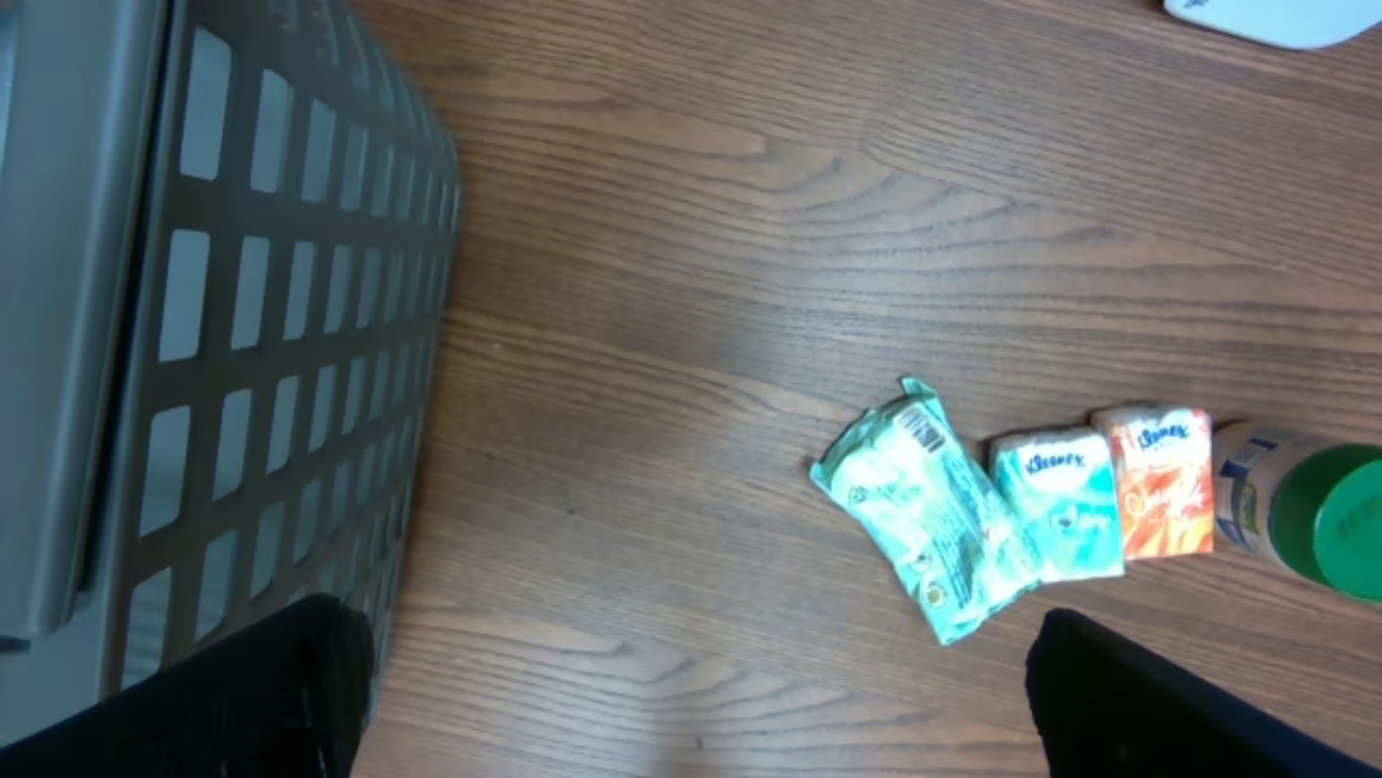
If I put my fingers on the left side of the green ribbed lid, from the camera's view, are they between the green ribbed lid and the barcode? Yes.
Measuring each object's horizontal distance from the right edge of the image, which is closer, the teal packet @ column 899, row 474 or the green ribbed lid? The green ribbed lid.
